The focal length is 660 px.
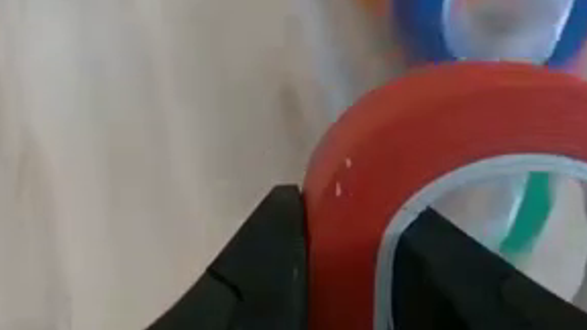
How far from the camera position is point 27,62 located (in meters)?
0.251

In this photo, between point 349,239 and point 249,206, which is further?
point 249,206

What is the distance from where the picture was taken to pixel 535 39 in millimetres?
210

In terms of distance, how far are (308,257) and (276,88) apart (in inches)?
6.87

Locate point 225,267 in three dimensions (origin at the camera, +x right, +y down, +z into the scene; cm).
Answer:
(-0.8, 1.2, 7.7)

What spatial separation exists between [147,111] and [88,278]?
6.4 centimetres

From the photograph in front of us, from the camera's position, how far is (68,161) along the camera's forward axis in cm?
24.3

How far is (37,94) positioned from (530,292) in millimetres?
219

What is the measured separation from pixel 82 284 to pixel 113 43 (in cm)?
9.3

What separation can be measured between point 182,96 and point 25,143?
0.060 m

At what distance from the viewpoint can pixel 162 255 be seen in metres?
0.237

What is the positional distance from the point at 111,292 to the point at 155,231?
26mm

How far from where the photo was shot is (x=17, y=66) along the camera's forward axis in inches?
9.85

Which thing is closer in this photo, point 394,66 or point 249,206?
point 249,206

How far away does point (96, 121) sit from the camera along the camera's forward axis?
0.813 ft

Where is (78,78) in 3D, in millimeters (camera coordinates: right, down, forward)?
(-83, -34, 251)

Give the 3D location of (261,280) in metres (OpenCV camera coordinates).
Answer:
(-0.003, 0.012, 0.074)

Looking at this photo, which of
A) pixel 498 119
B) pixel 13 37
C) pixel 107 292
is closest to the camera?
pixel 498 119

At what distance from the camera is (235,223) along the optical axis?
242mm

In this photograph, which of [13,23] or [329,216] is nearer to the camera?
[329,216]

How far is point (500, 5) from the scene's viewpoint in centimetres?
21.3

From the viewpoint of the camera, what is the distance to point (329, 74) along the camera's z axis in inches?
10.28

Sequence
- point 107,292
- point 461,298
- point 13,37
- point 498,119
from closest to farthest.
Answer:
point 461,298, point 498,119, point 107,292, point 13,37
